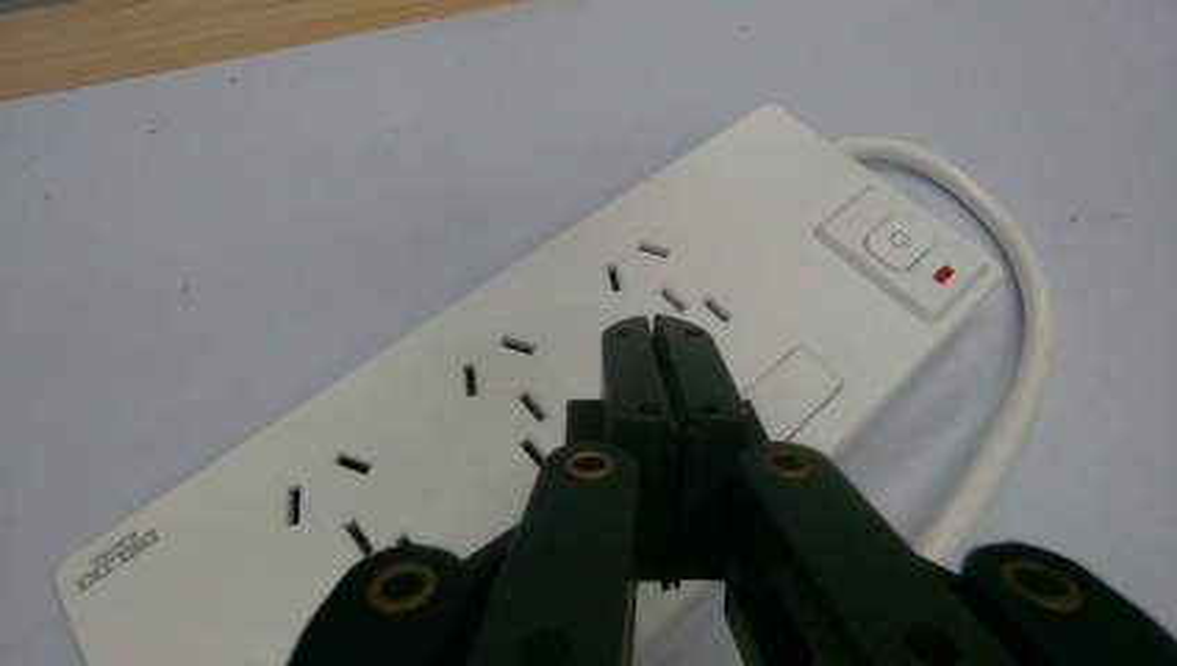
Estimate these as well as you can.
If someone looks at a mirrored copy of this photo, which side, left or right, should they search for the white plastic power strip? Left
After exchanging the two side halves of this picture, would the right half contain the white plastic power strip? No
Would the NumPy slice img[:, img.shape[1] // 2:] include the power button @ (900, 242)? Yes
